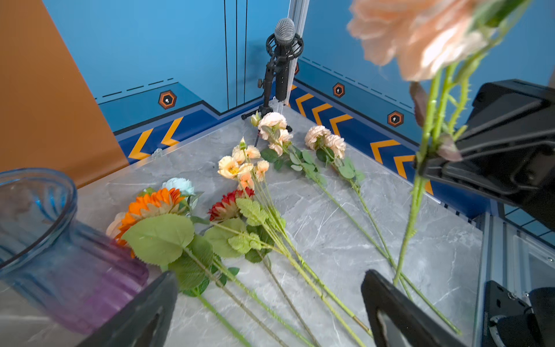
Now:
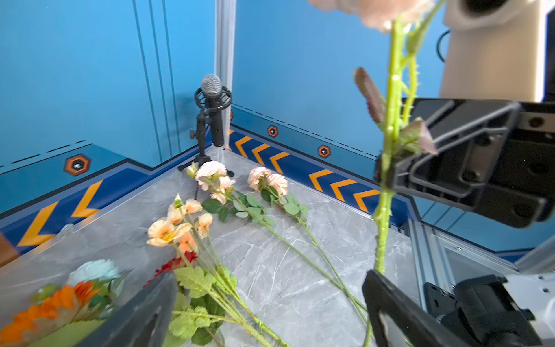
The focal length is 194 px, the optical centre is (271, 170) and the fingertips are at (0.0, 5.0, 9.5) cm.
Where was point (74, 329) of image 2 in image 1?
[170, 217]
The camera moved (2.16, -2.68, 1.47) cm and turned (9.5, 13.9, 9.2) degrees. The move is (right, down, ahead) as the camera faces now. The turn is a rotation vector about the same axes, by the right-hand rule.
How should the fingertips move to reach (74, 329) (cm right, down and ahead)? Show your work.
Same point in image 1: (170, 217)
Lens distortion: small, but non-square pixels can throw off triangulation
Estimated depth ≈ 20.7 cm
Right of the camera ≈ -21.1 cm
Down from the camera ≈ 16.0 cm
Offset = (right, down, depth) - fingertips = (-21.1, 16.0, 20.7) - (0.0, 5.0, 9.5) = (-21.1, 11.0, 11.2) cm
Between the fingers? no
